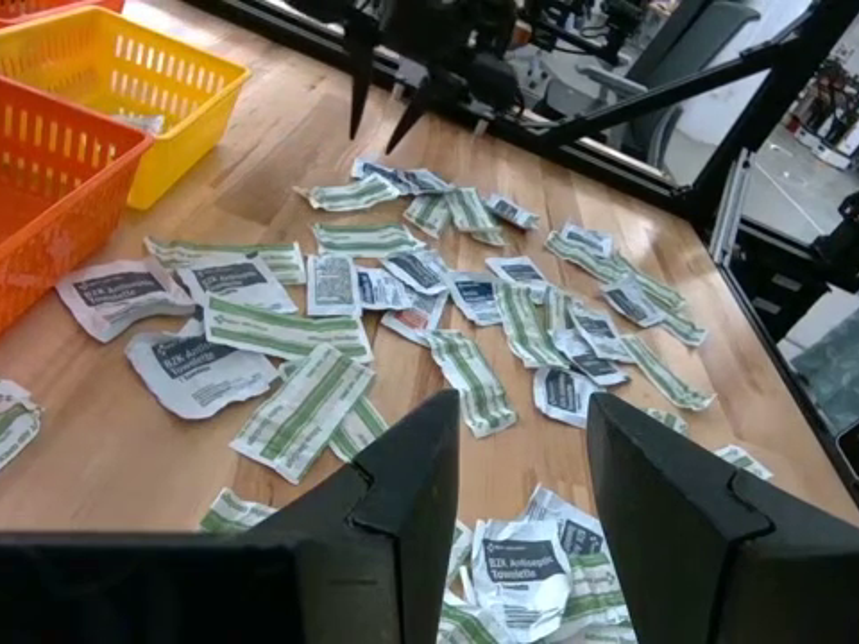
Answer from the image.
A gripper heading camera-left to come level with the green-striped adhesive bandage packet at pixel (281, 439) halts here. Which error is this, stopped short or overshot?
A: stopped short
B: overshot

A

If this photo were printed on thin paper and viewed from the front, which side would the orange basket at pixel (15, 161) be on, left or right?
A: right
B: left

B

